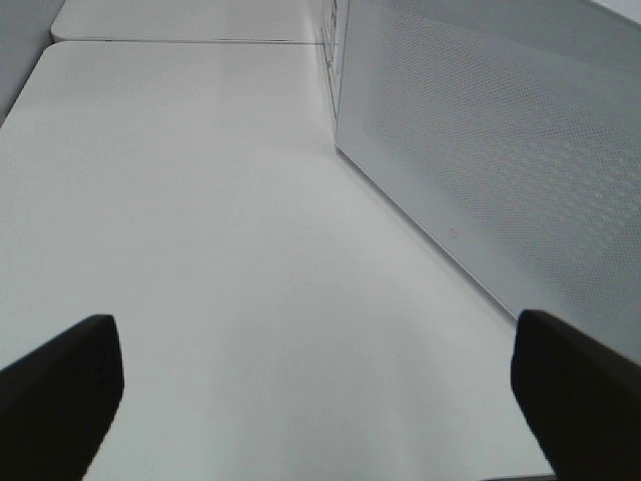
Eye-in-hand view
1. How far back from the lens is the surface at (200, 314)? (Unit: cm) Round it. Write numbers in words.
forty centimetres
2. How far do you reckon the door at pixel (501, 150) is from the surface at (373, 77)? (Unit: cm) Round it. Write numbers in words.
fourteen centimetres
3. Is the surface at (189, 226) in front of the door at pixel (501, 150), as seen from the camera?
no
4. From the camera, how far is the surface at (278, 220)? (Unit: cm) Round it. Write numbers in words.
forty-seven centimetres
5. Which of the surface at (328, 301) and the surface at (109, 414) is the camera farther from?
the surface at (328, 301)
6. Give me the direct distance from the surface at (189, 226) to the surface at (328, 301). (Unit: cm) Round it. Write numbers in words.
fifteen centimetres
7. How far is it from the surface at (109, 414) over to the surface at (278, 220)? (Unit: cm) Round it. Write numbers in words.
thirty-six centimetres
